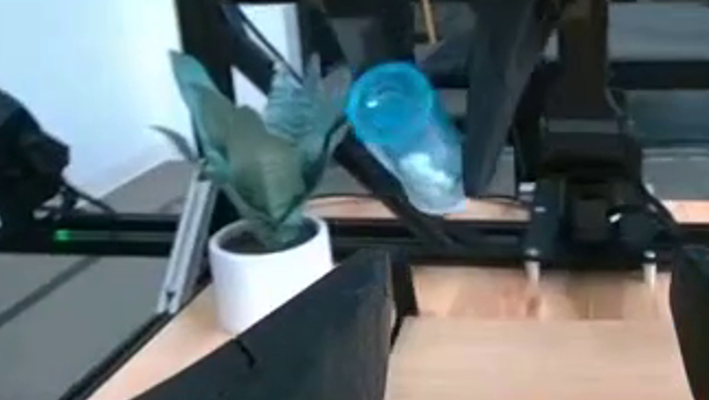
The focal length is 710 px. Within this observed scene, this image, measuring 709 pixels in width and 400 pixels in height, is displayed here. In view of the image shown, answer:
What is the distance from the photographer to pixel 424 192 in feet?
0.654

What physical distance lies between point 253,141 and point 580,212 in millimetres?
308

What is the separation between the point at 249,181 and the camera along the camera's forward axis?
56.4 centimetres

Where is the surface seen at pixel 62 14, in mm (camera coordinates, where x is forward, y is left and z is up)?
(3041, 1160, 756)

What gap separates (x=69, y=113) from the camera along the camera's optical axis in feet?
10.205

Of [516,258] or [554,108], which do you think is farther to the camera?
[516,258]

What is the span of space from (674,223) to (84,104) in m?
2.920

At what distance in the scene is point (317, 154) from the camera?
1.885 feet

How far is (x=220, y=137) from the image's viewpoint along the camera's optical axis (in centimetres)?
54.2

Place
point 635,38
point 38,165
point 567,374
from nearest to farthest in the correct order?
1. point 567,374
2. point 38,165
3. point 635,38

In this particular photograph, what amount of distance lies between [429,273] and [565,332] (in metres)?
0.393

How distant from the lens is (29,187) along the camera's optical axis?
2.694 feet

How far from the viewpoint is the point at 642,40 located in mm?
1024

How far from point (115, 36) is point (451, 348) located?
3.281 metres

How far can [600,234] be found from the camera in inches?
25.19

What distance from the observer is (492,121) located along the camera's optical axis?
0.202m

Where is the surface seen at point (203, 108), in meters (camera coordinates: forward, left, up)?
(0.529, 0.105, 0.066)

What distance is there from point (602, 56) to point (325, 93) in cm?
23.0

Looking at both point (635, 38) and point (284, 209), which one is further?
point (635, 38)

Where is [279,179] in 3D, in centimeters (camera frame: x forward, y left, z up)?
(56.7, 5.5, 1.7)

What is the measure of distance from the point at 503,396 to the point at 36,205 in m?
0.698

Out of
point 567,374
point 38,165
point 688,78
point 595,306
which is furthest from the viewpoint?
point 688,78
